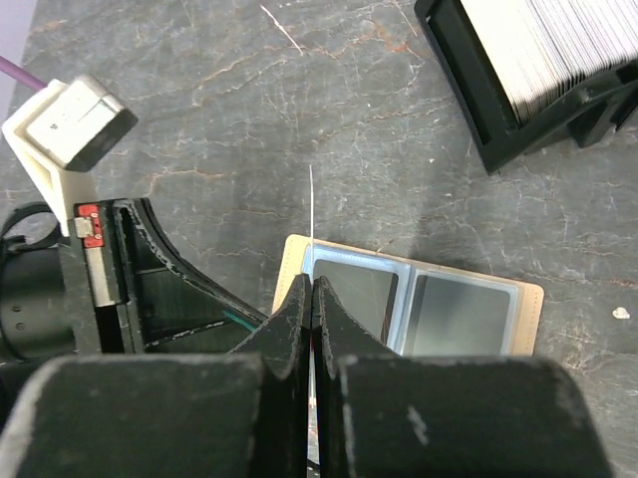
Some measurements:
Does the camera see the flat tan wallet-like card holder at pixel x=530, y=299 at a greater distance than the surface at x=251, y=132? nope
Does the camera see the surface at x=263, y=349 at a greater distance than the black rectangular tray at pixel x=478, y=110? nope
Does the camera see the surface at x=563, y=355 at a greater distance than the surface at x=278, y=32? nope
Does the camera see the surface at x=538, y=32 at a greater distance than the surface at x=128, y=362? yep
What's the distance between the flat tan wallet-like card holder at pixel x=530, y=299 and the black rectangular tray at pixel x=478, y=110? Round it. roughly 11 centimetres
